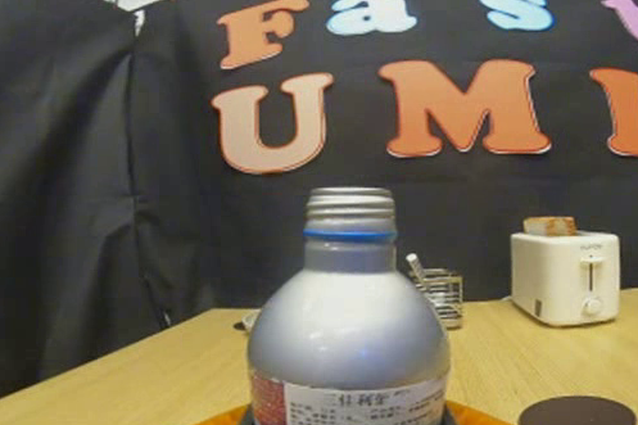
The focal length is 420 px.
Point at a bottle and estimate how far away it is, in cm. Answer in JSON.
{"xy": [349, 338], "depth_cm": 10.7}
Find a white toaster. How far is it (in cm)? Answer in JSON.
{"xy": [565, 267], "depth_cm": 51.2}
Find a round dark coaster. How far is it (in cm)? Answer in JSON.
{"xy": [606, 424], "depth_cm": 24.8}
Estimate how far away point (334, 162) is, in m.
0.970
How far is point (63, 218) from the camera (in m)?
0.878
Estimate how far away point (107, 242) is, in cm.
97.5
